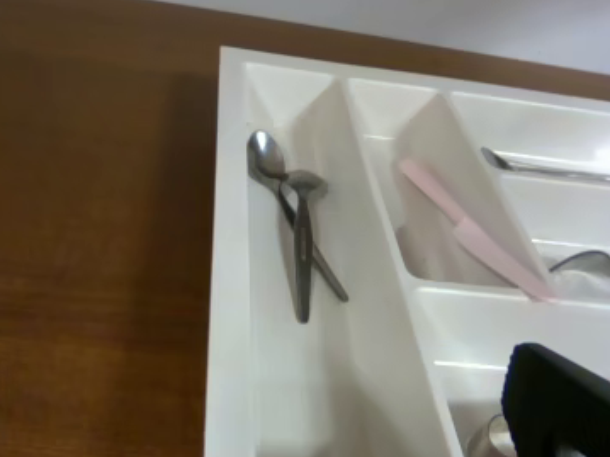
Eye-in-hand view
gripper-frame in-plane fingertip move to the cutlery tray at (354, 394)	right: 53 millimeters; down: 141 millimeters
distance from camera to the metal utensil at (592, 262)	347 millimeters
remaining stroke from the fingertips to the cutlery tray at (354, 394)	126 millimeters
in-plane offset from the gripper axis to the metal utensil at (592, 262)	right: 218 millimeters; down: 127 millimeters
